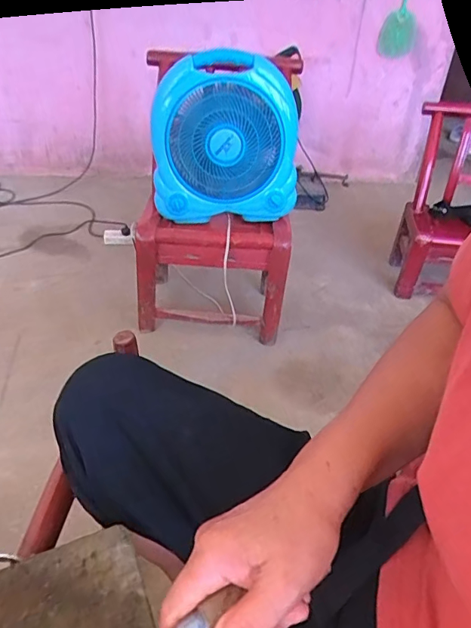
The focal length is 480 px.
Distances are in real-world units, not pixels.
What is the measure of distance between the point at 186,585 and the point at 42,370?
3.233ft

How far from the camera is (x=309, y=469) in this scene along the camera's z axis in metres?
0.308

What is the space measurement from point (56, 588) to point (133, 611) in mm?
71

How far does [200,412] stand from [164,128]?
91.9 centimetres

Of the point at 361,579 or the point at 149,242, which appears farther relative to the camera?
the point at 149,242

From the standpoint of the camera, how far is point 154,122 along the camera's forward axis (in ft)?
3.802

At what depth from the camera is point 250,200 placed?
1.184 meters

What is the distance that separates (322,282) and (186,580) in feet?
4.561

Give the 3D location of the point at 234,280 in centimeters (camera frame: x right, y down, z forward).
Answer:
(-0.3, -10.1, 143.1)

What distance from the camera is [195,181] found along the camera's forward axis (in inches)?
46.62

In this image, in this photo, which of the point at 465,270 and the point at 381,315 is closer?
the point at 465,270

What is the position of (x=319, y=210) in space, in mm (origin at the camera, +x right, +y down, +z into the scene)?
(362, -443, 2043)

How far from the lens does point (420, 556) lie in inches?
12.86

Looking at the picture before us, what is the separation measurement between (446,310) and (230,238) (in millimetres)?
814

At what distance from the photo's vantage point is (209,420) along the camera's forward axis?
44.2 cm

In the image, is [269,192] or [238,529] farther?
[269,192]

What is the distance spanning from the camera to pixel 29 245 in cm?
159.9

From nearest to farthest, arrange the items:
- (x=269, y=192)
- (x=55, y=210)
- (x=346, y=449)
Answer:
(x=346, y=449) < (x=269, y=192) < (x=55, y=210)

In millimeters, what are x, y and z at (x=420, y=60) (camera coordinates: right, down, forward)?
(831, -1140, 2140)

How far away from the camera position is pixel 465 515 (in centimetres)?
23.6

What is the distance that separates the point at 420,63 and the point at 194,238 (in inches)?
64.49

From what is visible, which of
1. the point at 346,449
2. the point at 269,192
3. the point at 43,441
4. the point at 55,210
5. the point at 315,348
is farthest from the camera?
the point at 55,210

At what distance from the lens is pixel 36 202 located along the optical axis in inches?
72.74
